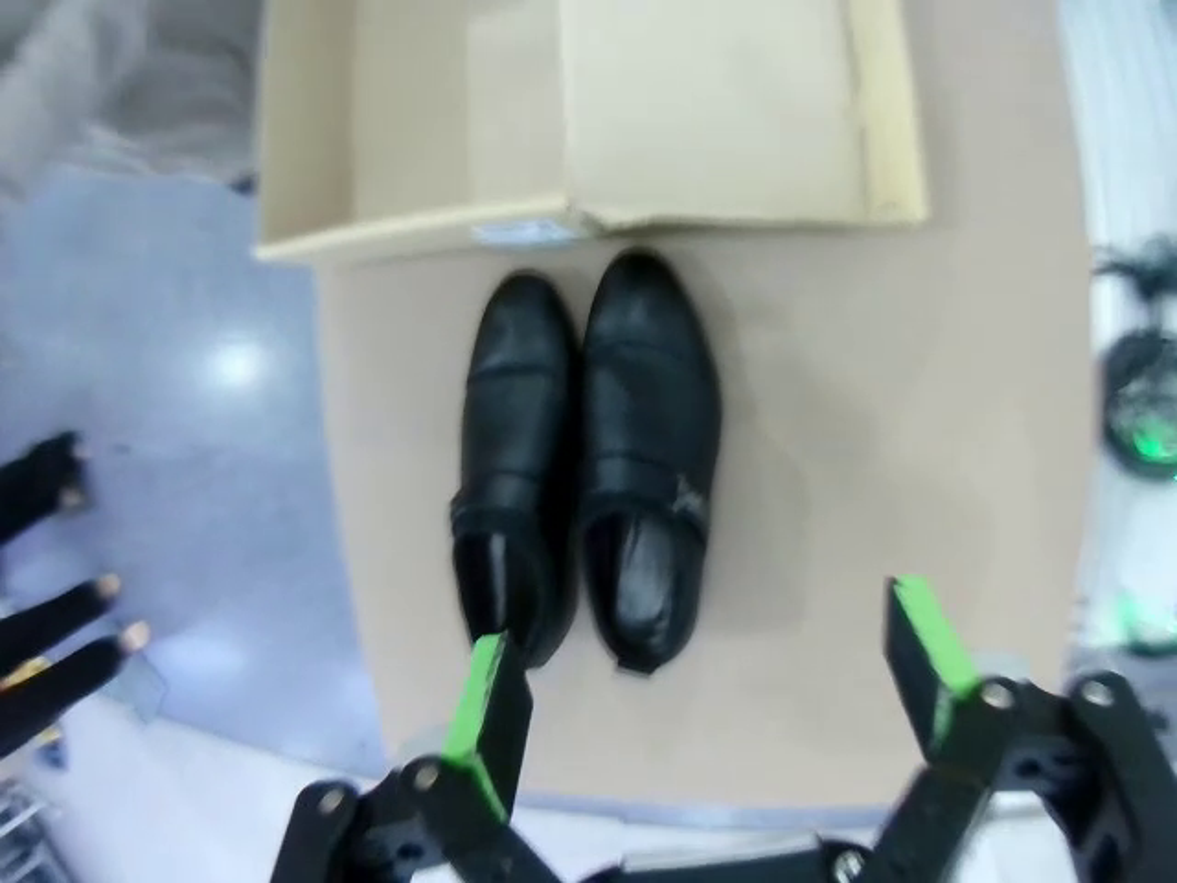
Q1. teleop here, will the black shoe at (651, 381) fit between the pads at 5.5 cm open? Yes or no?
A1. No.

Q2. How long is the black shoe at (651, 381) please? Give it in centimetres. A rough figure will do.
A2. Probably 26 cm.

